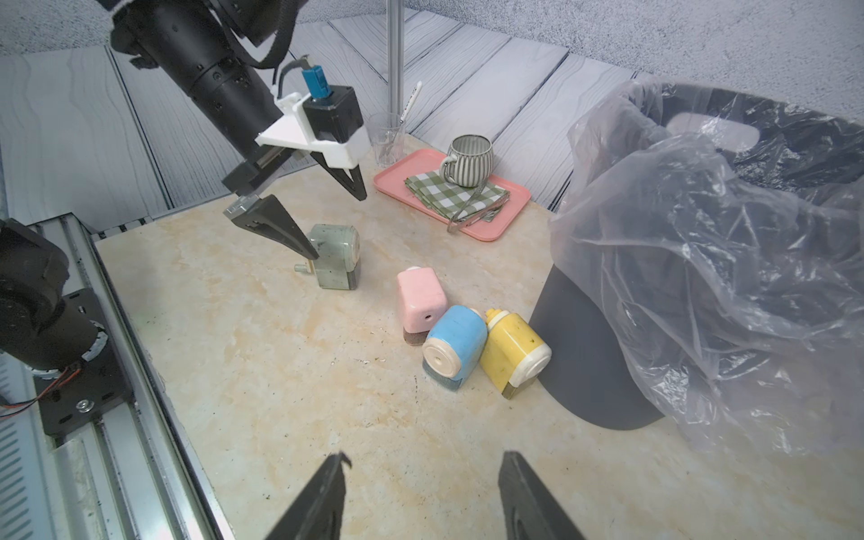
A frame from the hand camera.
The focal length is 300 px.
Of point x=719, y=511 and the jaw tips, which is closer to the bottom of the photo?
point x=719, y=511
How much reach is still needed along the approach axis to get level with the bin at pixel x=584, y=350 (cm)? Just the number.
18.2
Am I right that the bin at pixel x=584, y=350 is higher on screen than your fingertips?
yes
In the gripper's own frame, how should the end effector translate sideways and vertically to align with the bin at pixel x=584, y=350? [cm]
right by 15.5 and down by 9.9
